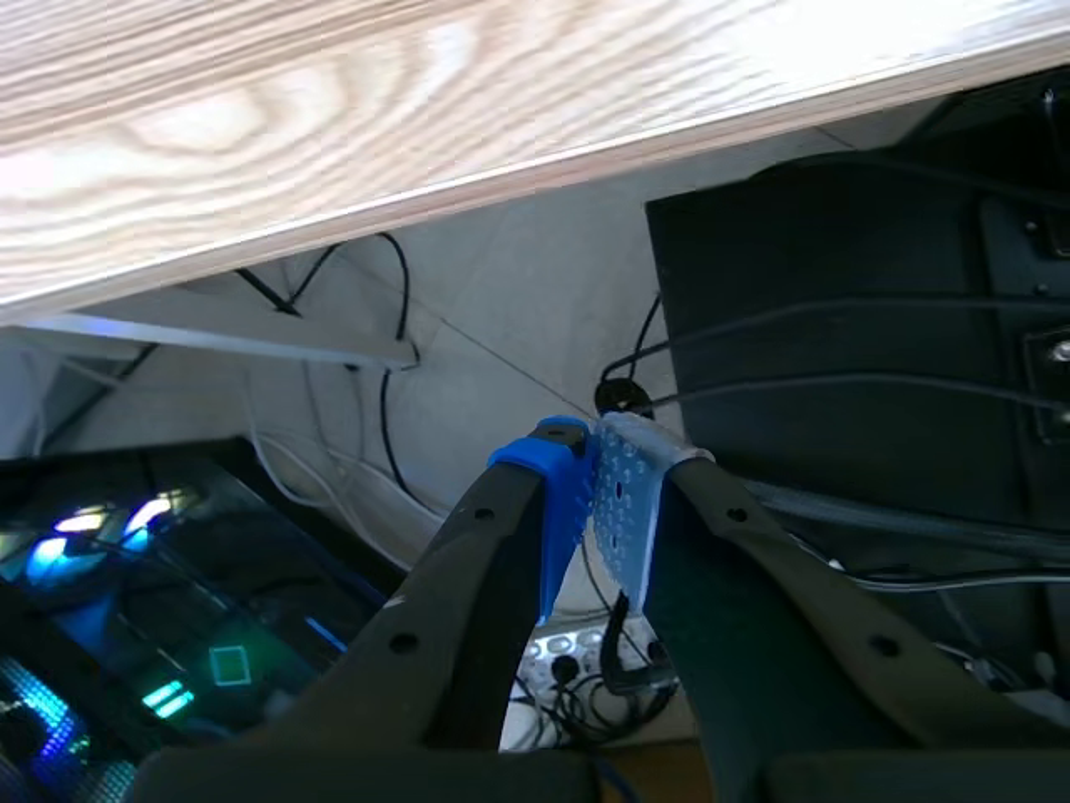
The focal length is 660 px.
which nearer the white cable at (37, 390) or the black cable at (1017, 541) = the black cable
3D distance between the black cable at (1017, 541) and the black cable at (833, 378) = 4.3 inches
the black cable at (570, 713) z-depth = 34.0 inches
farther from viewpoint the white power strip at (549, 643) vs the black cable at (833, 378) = the white power strip
